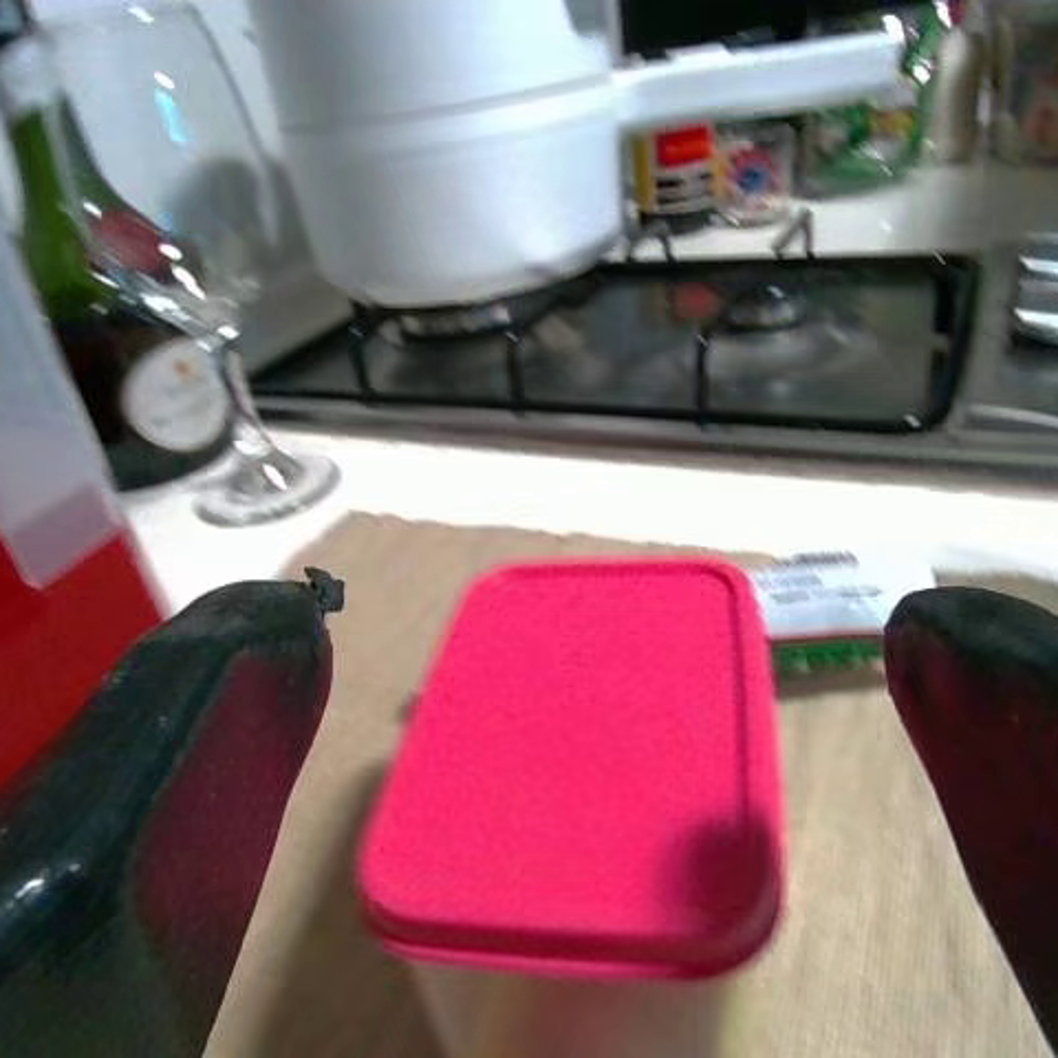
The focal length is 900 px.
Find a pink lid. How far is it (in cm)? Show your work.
Position in the image: (580, 814)
Endpoints: (395, 768), (779, 768)
Apparent span = 779 - 395 = 384 px
Physical span ~ 6.4 cm
Distance = focal length * physical span / apparent span = 900 * 6.4 / 384 = 15.0 cm
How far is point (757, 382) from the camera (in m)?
0.401
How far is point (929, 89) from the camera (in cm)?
69.5
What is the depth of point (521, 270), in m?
0.463
